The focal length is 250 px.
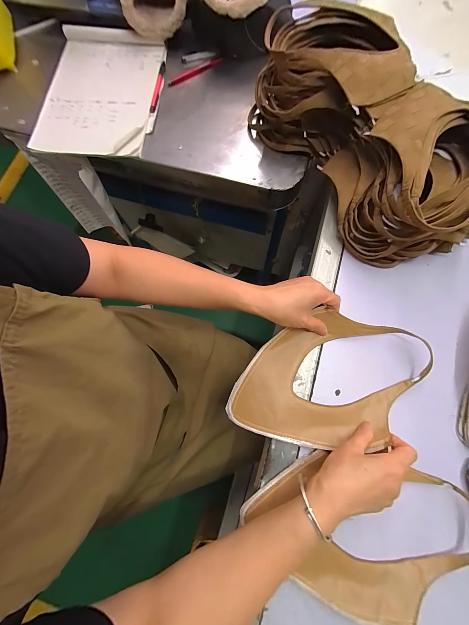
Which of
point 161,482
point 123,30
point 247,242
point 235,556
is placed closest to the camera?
point 235,556

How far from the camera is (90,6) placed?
51.9cm

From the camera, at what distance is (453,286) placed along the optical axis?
402mm

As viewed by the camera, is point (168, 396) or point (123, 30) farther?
point (123, 30)

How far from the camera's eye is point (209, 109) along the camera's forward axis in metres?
0.501

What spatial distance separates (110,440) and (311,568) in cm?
29.4

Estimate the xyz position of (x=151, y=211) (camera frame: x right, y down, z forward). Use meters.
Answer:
(-0.245, -0.300, 0.736)

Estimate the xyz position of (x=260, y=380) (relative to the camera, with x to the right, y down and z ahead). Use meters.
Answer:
(0.038, 0.101, 0.365)

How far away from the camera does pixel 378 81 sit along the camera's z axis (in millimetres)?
329

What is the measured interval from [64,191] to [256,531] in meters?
0.816

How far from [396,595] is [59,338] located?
474 millimetres

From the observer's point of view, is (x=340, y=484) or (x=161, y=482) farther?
(x=161, y=482)

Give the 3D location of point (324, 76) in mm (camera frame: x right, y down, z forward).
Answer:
(124, -325, 342)

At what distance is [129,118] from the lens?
47.4cm

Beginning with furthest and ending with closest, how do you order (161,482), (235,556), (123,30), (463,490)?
(123,30) > (161,482) > (463,490) > (235,556)

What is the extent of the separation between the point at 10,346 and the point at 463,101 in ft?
1.958

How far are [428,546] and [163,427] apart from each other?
1.282 feet

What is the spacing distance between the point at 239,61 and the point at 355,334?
2.007 ft

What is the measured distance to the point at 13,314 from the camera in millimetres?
192

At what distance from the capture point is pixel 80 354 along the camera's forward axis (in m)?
0.253

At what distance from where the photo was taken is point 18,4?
54.3 centimetres

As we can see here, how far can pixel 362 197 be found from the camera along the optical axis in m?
0.374

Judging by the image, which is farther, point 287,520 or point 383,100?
point 383,100
